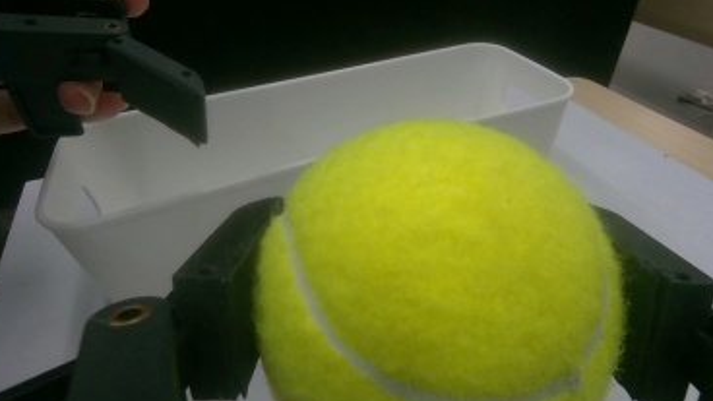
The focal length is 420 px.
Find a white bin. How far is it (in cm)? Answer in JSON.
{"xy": [359, 109], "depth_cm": 29.0}
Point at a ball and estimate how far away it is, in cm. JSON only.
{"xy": [436, 283], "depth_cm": 6.1}
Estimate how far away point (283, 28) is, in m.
0.95
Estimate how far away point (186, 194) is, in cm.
17.8
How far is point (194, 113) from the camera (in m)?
0.14
